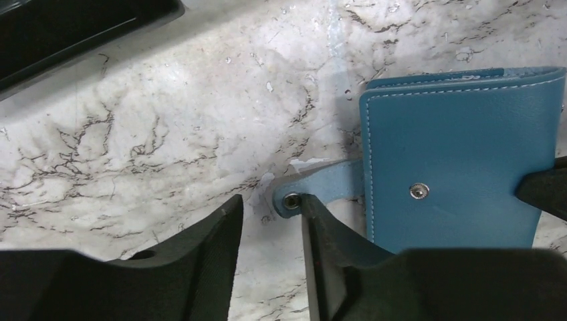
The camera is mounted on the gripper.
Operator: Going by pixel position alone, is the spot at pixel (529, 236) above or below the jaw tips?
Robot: below
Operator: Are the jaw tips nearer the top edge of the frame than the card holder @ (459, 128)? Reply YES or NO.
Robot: NO
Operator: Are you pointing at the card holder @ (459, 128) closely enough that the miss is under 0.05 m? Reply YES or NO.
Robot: NO
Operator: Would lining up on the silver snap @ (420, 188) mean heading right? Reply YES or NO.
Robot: YES
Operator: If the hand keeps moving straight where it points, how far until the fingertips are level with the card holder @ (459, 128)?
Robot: 8 mm
